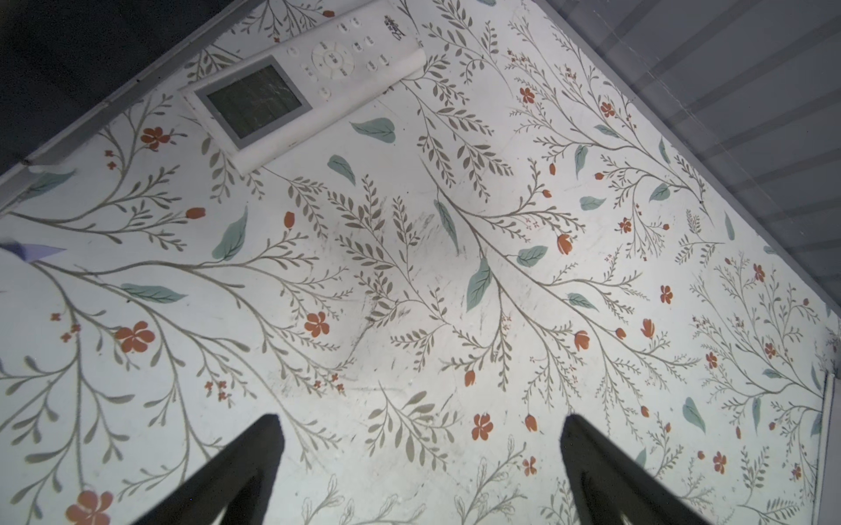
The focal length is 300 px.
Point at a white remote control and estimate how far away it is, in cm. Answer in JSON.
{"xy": [276, 97], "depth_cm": 18.0}
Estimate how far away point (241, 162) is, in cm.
17.0
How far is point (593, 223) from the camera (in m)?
0.260
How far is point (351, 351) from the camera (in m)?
0.184
